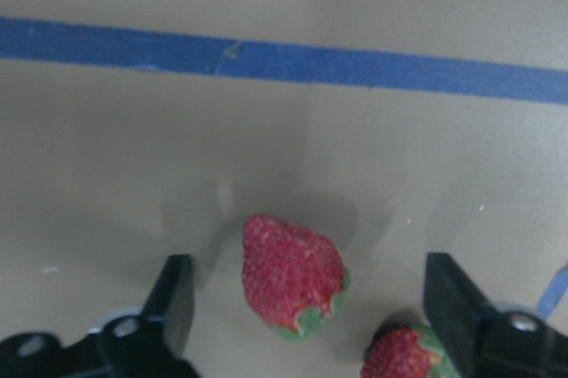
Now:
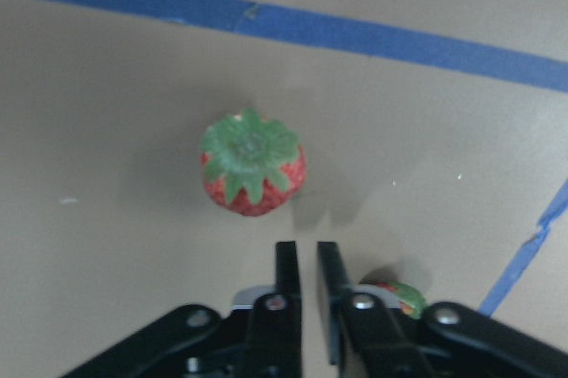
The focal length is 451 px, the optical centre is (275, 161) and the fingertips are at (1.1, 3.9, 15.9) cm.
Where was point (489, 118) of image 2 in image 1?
[510, 143]
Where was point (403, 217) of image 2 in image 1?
[422, 255]
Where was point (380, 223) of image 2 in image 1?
[397, 263]
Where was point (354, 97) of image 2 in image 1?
[357, 133]
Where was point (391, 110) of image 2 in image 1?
[400, 144]
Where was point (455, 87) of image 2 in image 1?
[469, 113]
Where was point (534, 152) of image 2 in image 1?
[563, 174]
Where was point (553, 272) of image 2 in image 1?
out of view
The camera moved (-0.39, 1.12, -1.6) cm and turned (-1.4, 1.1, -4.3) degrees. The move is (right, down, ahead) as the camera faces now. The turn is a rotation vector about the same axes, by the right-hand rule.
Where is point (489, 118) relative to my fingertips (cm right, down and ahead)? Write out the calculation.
In image 1: (510, 143)
Lens distortion: small
With the camera's turn undone = (510, 143) rotated by (1.4, -1.1, 4.3) degrees = (500, 149)
Disparity in y = 149 - 118 = 31 px
Pixels from centre = 149 - 161 = -12 px
Depth = (focal length × move down - pixels from centre × move ahead) / disparity = (451 × 1.12 - (-12) × (-1.6)) / 31 = (505.12 - 19.2) / 31 = 485.92 / 31 = 15.7 cm
Right of the camera = (x - centre x) × depth / focal length = (489 - 275) × 15.7 / 451 = 7.4 cm
Down from the camera = (y - centre y) × depth / focal length = (118 - 161) × 15.7 / 451 = -1.5 cm
From the fingertips = (right, down, depth) - fingertips = (7.4, -1.5, 15.7) - (1.1, 3.9, 15.9) = (6.3, -5.4, -0.2) cm
Would the fingertips close on that exact spot? no
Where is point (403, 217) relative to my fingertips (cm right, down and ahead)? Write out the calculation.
In image 1: (422, 255)
Lens distortion: small
With the camera's turn undone = (422, 255) rotated by (1.4, -1.1, 4.3) degrees = (405, 253)
Disparity in y = 253 - 217 = 36 px
Pixels from centre = 253 - 161 = 92 px
Depth = (focal length × move down - pixels from centre × move ahead) / disparity = (451 × 1.12 - 92 × (-1.6)) / 36 = (505.12 - (-147.2)) / 36 = 652.32 / 36 = 18.1 cm
Right of the camera = (x - centre x) × depth / focal length = (403 - 275) × 18.1 / 451 = 5.1 cm
Down from the camera = (y - centre y) × depth / focal length = (217 - 161) × 18.1 / 451 = 2.2 cm
From the fingertips = (right, down, depth) - fingertips = (5.1, 2.2, 18.1) - (1.1, 3.9, 15.9) = (4.0, -1.7, 2.2) cm
Would the fingertips close on that exact spot? no
